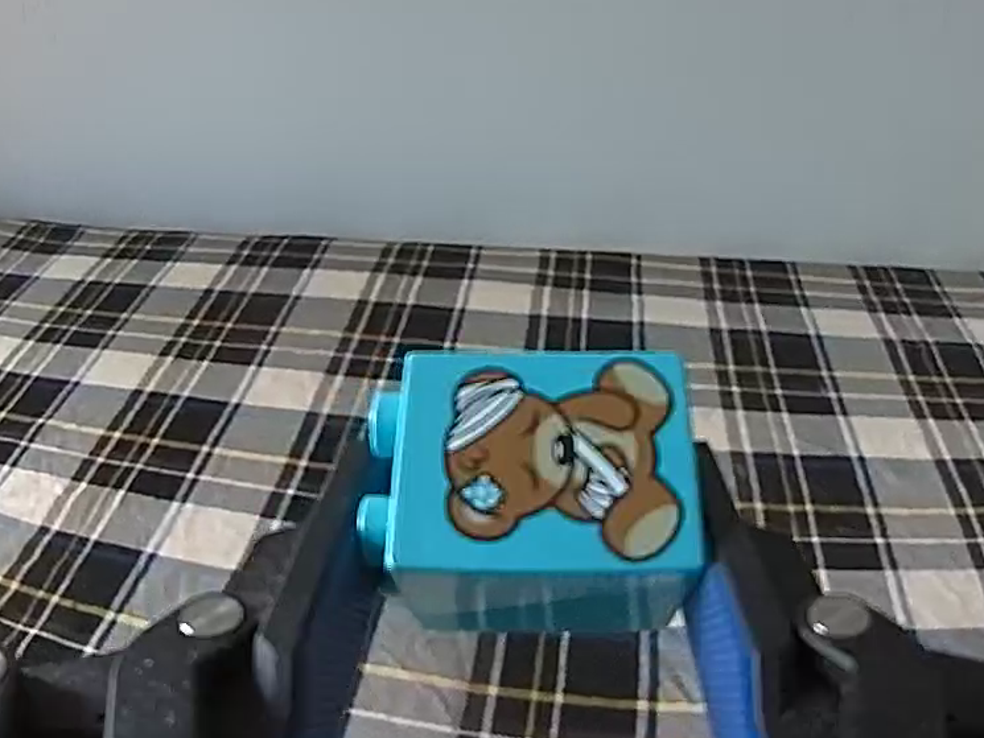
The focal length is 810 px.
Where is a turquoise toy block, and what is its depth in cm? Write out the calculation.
Location: (538, 504)
Opposite edges: (385, 491), (698, 491)
Apparent size = 698 - 385 = 313 px
Actual size ≈ 3.7 cm
Depth = focal length · actual size / apparent size = 810 · 3.7 / 313 = 9.6 cm
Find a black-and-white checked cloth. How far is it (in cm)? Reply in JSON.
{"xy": [9, 433], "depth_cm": 23.3}
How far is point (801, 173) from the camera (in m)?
0.344
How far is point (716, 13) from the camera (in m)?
0.319
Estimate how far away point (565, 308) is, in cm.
31.5
